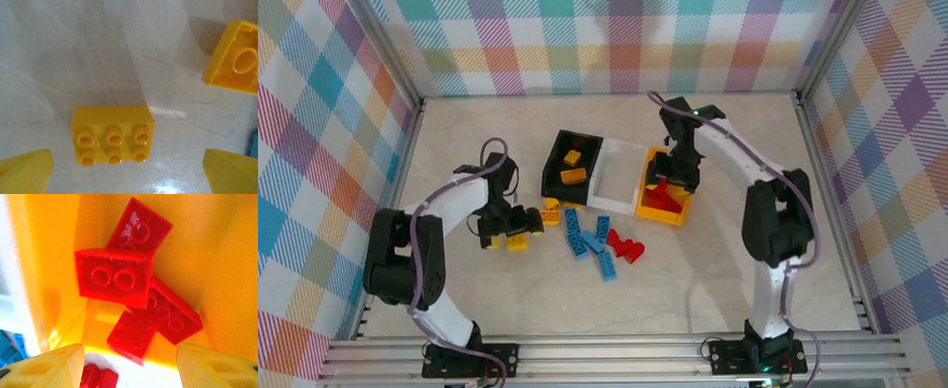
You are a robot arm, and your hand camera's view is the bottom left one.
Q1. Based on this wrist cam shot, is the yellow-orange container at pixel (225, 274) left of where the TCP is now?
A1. no

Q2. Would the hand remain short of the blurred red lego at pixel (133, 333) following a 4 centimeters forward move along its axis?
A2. no

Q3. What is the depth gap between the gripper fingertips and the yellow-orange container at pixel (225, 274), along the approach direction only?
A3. ~0.042 meters

